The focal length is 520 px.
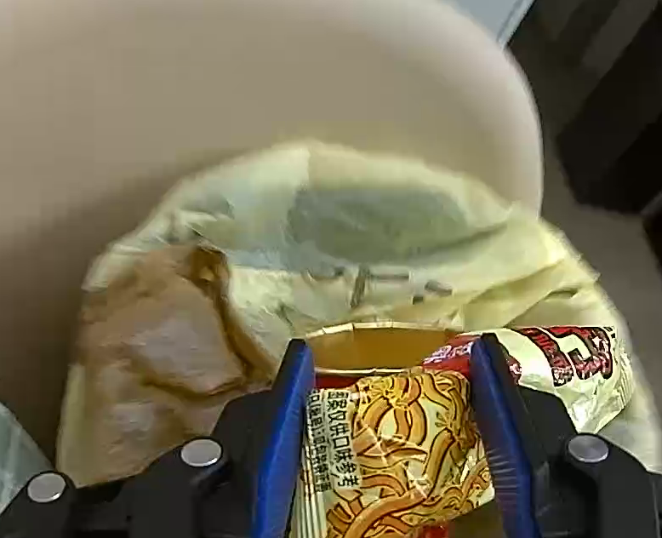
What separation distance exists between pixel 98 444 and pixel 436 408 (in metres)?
0.096

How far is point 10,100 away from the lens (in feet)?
0.580

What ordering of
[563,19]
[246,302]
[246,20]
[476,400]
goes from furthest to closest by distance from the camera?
[563,19] → [246,20] → [246,302] → [476,400]

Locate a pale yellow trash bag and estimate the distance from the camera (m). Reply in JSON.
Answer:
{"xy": [394, 231], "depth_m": 0.244}

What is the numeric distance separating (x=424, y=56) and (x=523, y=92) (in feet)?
0.221

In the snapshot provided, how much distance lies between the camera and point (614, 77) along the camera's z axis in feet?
4.954

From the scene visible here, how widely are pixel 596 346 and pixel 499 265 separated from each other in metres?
0.082

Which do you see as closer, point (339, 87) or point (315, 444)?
point (315, 444)

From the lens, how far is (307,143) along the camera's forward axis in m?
0.237

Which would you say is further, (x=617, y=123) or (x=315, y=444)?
(x=617, y=123)

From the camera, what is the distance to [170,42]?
0.196m

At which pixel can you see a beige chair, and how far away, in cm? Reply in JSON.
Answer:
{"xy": [138, 69], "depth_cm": 19.6}

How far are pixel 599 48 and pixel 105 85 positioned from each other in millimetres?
2817

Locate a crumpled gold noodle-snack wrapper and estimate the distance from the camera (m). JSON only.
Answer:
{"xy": [403, 450], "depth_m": 0.111}

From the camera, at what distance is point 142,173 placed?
8.68 inches

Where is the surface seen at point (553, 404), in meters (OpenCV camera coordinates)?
(0.042, 0.027, 0.091)

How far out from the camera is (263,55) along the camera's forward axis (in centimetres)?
21.4

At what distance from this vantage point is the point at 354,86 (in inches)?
9.19

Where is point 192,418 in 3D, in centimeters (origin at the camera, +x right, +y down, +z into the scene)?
(-4.0, 4.3, 14.2)

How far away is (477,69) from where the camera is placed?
0.803 ft
